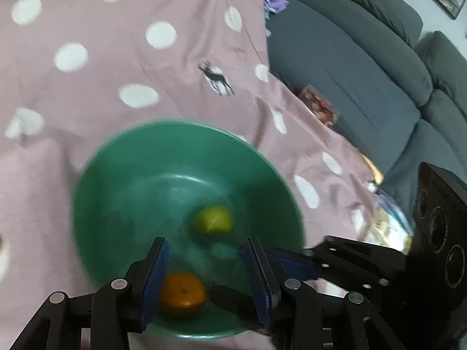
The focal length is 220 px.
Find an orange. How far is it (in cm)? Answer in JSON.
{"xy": [182, 294], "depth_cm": 16.8}
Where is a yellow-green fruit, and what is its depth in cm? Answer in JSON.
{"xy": [215, 219], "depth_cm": 22.5}
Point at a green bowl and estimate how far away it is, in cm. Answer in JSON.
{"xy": [146, 184], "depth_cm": 24.5}
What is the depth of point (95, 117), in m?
0.28
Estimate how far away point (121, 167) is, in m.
0.21
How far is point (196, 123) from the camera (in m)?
0.23
